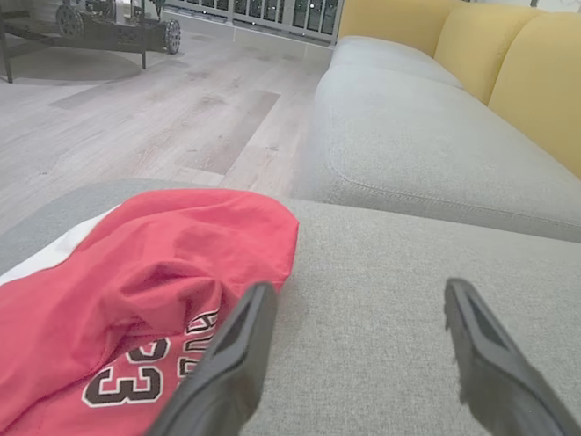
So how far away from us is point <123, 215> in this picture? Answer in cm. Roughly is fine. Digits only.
33
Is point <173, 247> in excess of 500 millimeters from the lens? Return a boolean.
false
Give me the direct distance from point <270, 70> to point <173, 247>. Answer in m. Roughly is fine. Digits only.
2.92
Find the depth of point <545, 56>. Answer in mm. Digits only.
1197
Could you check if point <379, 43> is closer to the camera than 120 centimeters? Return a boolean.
false
